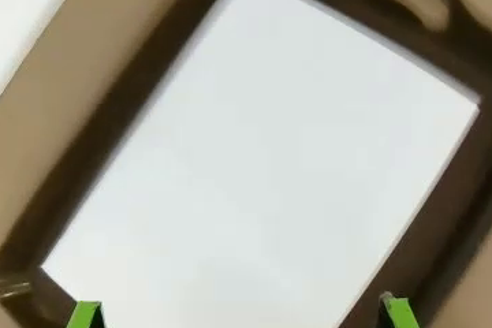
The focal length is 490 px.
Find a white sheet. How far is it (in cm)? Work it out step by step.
Pixel: (293, 144)
Endpoints: (138, 121), (371, 277)
Span in the image = √((371 - 138)² + (277 - 121)²) = 280 px
True span ≈ 21.0 cm
Depth = focal length · true span / span in the image = 490 · 21.0 / 280 = 36.8 cm
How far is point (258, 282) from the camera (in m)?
0.34
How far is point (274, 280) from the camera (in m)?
0.34
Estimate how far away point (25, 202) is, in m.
0.40
